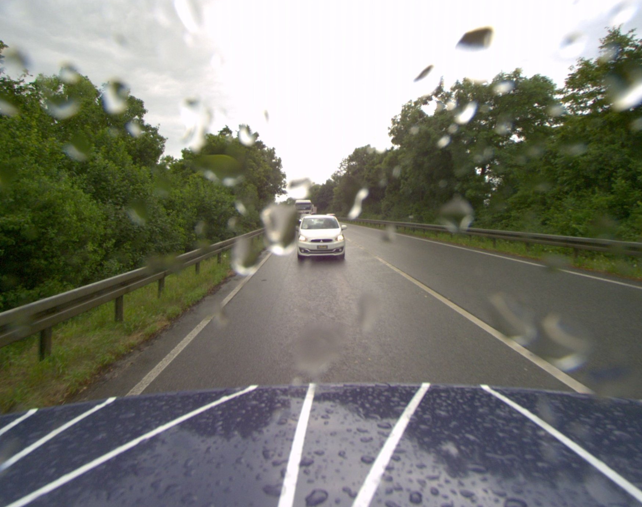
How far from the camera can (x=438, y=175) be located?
24.1m

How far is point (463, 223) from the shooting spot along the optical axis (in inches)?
811

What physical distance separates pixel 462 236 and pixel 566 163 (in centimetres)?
593

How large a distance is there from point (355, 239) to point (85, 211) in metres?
15.0

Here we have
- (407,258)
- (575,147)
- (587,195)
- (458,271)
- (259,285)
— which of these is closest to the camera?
(259,285)

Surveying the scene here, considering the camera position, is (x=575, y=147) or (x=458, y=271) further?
(x=575, y=147)

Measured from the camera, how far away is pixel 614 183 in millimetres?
11385

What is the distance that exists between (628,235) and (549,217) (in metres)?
3.91

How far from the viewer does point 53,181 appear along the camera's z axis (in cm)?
730

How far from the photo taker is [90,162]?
9.31m

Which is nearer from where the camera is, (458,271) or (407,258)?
(458,271)

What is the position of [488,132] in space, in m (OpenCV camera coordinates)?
(9.59, -6.98, 18.93)

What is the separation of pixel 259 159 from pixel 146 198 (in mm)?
20252

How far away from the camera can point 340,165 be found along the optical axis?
189 feet

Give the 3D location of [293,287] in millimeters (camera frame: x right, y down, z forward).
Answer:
(-652, 741, 7725)

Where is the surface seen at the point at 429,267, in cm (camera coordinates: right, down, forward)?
(319, 37, 1007)

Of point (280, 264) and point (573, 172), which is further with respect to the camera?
point (573, 172)

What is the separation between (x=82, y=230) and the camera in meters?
6.84

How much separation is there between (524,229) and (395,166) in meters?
18.6

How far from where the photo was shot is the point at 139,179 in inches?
435

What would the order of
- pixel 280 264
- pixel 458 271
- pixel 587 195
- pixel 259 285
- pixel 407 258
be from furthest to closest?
pixel 587 195 → pixel 407 258 → pixel 280 264 → pixel 458 271 → pixel 259 285

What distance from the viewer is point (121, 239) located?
815cm

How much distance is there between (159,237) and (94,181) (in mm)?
2284
